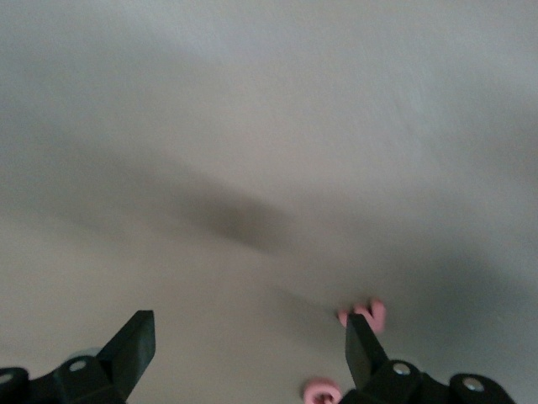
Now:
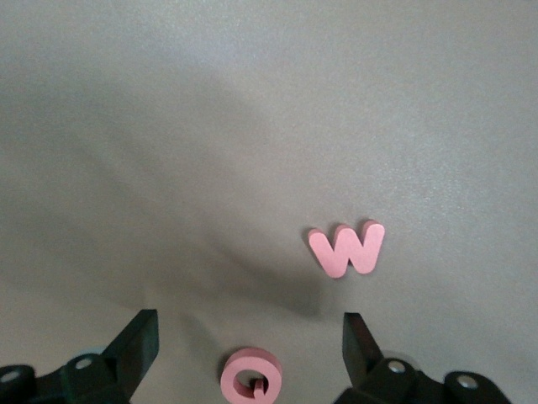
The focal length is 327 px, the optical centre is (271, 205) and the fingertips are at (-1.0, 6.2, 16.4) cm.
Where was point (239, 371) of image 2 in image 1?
[314, 392]
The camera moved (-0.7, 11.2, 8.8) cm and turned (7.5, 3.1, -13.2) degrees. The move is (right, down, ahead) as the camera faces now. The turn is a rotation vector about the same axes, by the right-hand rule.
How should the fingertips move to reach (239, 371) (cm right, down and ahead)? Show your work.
Same point in image 1: (314, 392)
Lens distortion: small
Without the rotation = (314, 392) rotated by (-7.5, -3.1, 13.2) degrees = (247, 456)
Shift in y = 456 - 371 = 85 px
Pixels from centre = 456 - 205 = 251 px
Depth = (focal length * move down - pixels from centre * move ahead) / shift = (327 * 11.2 - 251 * 8.8) / 85 = (3662.4 - 2208.8) / 85 = 1453.6 / 85 = 17.1 cm
Right of the camera = (x - centre x) * depth / focal length = (239 - 271) * 17.1 / 327 = -1.7 cm
Down from the camera = (y - centre y) * depth / focal length = (371 - 205) * 17.1 / 327 = 8.7 cm
Offset = (right, down, depth) - fingertips = (-1.7, 8.7, 17.1) - (-1.0, 6.2, 16.4) = (-0.7, 2.5, 0.7) cm
Between the fingers? no
